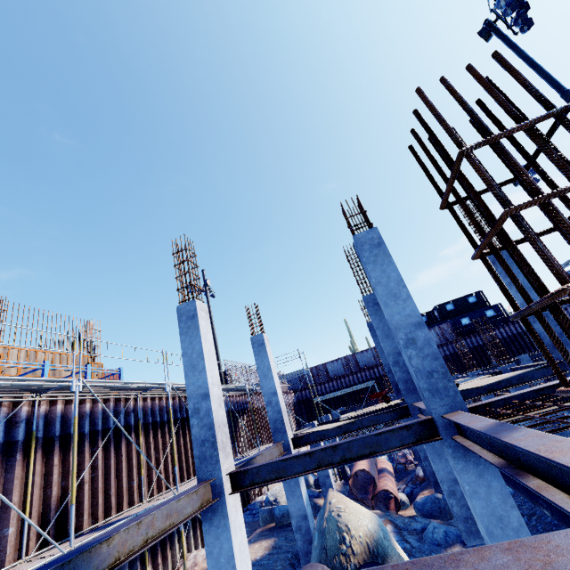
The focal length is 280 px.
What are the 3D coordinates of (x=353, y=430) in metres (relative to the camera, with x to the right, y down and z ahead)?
(2.44, 5.21, 10.19)

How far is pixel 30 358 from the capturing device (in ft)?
44.3

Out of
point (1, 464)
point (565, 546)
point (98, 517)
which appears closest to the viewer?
point (565, 546)

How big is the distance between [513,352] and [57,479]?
37.3 m

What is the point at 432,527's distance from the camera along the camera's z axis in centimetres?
959

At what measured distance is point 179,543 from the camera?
38.1 ft

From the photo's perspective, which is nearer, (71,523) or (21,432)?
(71,523)

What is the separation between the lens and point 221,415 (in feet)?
22.2

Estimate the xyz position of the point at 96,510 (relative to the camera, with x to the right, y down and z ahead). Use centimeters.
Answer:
(-597, 716, 904)

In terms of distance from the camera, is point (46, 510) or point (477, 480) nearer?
point (477, 480)

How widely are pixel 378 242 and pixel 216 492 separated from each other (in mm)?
6423

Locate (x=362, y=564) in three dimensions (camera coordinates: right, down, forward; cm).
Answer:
(153, 548, 560)

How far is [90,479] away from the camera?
9305 mm

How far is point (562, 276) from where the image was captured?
1163 millimetres

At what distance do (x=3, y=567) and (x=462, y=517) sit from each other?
11953mm

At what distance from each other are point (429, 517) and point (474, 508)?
9985 mm

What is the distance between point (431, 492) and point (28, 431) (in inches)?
704

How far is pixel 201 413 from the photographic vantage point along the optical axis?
6539mm

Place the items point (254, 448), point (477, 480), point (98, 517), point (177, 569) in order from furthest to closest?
point (254, 448) → point (177, 569) → point (98, 517) → point (477, 480)

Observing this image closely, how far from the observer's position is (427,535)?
31.2ft

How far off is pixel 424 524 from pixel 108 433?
39.8 feet

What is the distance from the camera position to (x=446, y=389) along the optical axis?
532cm

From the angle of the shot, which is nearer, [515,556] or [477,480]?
[515,556]
